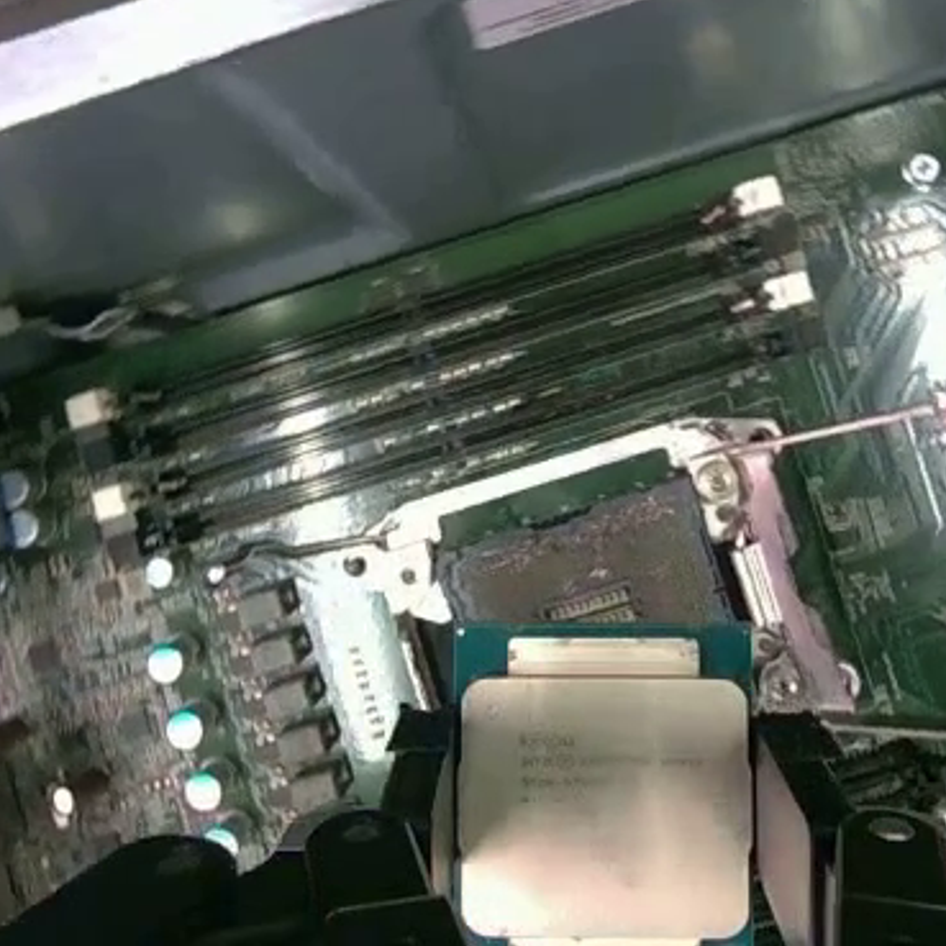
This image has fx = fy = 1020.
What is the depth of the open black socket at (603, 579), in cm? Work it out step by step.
Real size ≈ 5.6 cm
Opposite edges: (467, 624), (708, 545)
Size in pixels = sqrt((708 - 467)^2 + (624 - 545)^2) = 254 px
Depth = focal length * real size / size in pixels = 1020 * 5.6 / 254 = 22.5 cm
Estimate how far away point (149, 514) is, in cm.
21.6
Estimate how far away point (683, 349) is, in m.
0.227
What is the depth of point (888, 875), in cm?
9.7
